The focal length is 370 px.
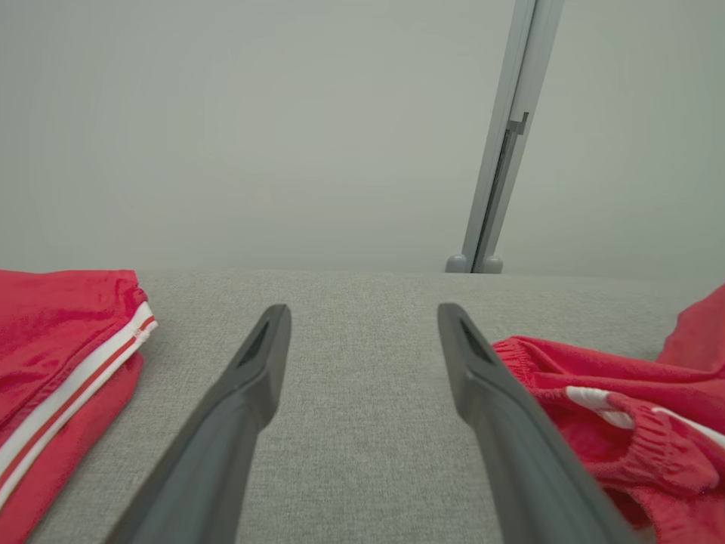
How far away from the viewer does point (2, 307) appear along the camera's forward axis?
20.3 centimetres

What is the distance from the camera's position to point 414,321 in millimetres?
310

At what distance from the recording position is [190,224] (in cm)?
68.8

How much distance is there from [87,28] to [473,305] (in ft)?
2.162

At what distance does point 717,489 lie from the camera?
0.461ft

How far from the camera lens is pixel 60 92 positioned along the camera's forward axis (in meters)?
0.574

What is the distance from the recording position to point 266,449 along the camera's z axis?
0.196 m

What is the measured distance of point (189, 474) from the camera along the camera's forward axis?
60 mm

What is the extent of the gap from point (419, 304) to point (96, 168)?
615 millimetres

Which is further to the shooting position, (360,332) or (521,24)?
(521,24)

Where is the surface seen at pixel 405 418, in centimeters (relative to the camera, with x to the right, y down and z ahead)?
(2.6, 8.7, 21.8)

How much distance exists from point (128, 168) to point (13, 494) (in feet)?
1.969

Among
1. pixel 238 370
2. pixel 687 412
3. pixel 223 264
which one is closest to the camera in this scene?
pixel 238 370

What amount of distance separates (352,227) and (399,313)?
0.402 m

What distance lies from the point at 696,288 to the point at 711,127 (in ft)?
1.375

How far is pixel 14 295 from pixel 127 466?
0.119 metres

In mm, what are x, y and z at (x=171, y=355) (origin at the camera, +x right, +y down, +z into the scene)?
(-133, 59, 260)

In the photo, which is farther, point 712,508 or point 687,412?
point 687,412

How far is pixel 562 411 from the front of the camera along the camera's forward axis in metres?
0.176

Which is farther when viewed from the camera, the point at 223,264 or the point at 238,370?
the point at 223,264

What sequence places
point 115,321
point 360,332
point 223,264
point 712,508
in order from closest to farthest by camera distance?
point 712,508 < point 115,321 < point 360,332 < point 223,264

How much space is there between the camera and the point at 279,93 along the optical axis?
1.943 ft

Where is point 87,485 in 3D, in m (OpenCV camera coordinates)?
(-0.136, 0.105, 0.176)
